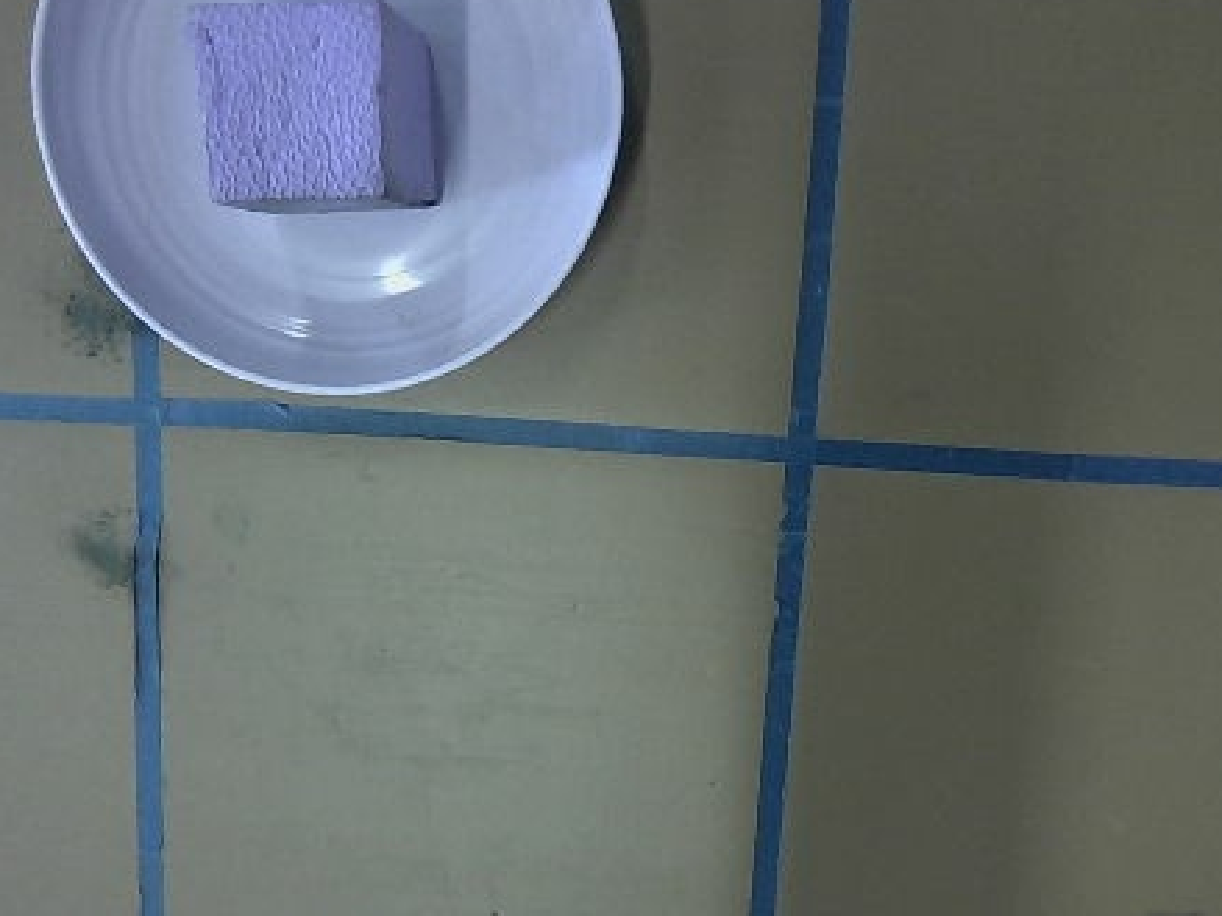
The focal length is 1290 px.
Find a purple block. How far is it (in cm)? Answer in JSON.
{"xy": [315, 87], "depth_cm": 38.8}
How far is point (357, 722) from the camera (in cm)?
49.3
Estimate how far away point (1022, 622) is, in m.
0.47
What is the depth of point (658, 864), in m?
0.50
